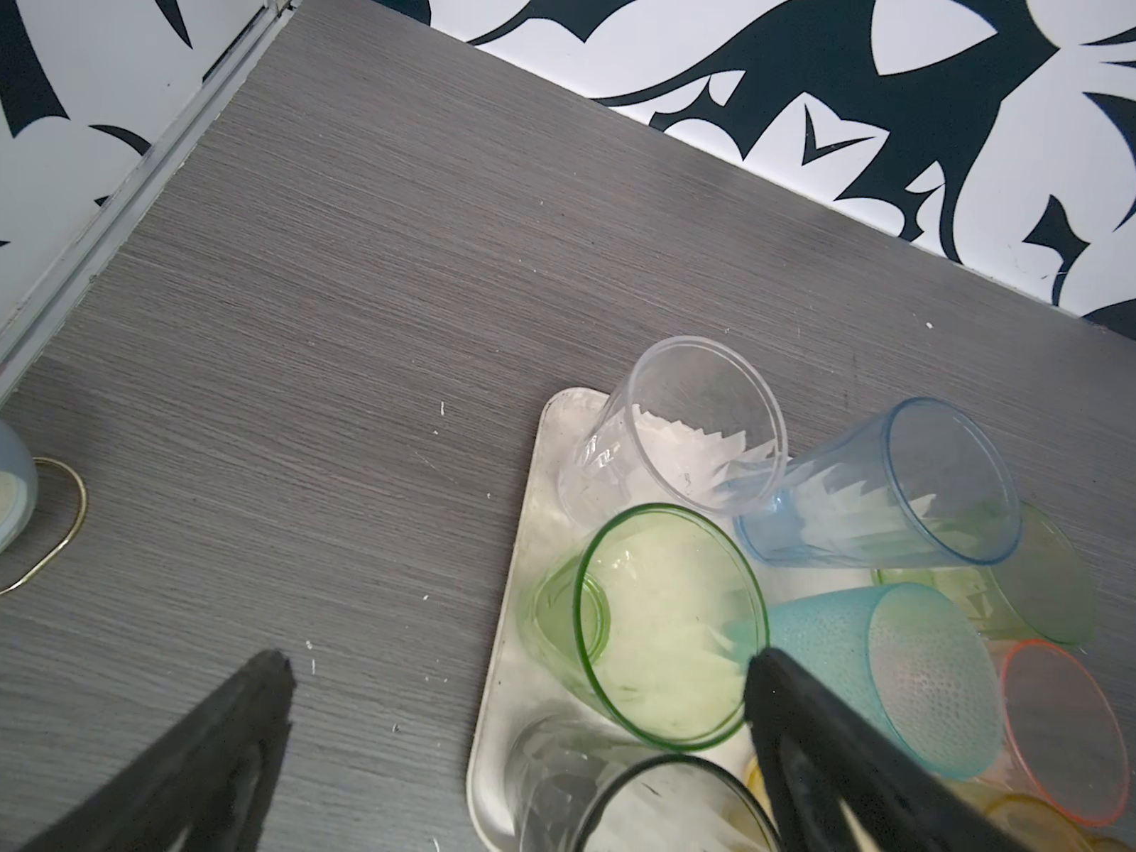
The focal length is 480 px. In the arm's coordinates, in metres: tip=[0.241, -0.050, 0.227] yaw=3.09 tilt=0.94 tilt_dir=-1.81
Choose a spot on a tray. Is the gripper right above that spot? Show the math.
Tray: at (523, 694)
Where the gripper would land: (420, 660)
Gap right in the image: about 0.062 m
Gap up in the image: about -0.017 m
Image right, in the arm's axes = (cos(yaw), sin(yaw)) = (cos(3.09), sin(3.09)) = (-0.999, 0.052)
Image up, in the arm's axes = (-sin(yaw), cos(yaw)) = (-0.052, -0.999)
Move = gap right * image right + gap up * image up = 0.062 * (-0.999, 0.052) + (-0.017) * (-0.052, -0.999) = (-0.061, 0.020) m
New position = tip + move = (0.241, -0.050) + (-0.061, 0.020) = (0.180, -0.030) m
Distance to move = sqrt((-0.061)^2 + 0.020^2) = 0.064 m
Lined up (within 0.02 m)? 0.064 >= 0.02, so no
